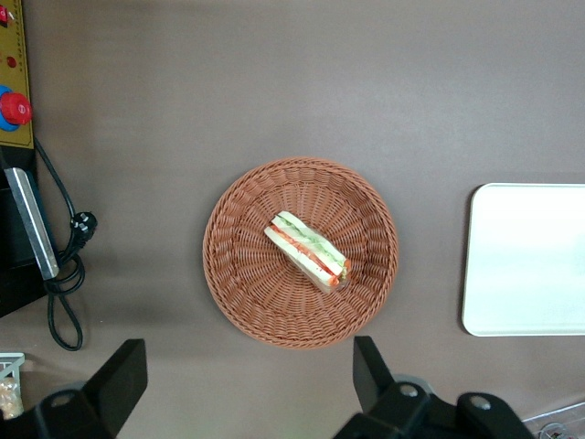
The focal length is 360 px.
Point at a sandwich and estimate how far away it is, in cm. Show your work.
Location: (308, 250)
Opposite edges: (295, 264), (323, 236)
Apparent size = sqrt((323 - 295)**2 + (264 - 236)**2) = 40 px
True size ~ 5.7 cm
Depth = focal length * true size / apparent size = 360 * 5.7 / 40 = 51.3 cm
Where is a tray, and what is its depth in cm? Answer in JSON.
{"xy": [525, 265], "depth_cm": 60.6}
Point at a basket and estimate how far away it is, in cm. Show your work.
Location: (243, 274)
Opposite edges: (203, 252), (398, 252)
Apparent size = 398 - 203 = 195 px
True size ~ 29.4 cm
Depth = focal length * true size / apparent size = 360 * 29.4 / 195 = 54.3 cm
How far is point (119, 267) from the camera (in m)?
0.575
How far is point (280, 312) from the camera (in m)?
0.583
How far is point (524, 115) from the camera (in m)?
0.576
